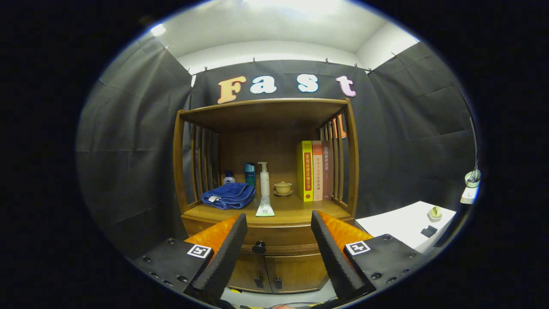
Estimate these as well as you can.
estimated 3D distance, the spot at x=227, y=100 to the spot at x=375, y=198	1.58 meters
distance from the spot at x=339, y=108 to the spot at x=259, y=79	0.95 meters
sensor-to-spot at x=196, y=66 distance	1.12 meters
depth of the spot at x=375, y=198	0.92 meters
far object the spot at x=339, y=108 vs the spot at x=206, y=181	the spot at x=206, y=181
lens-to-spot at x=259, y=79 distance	1.04 meters
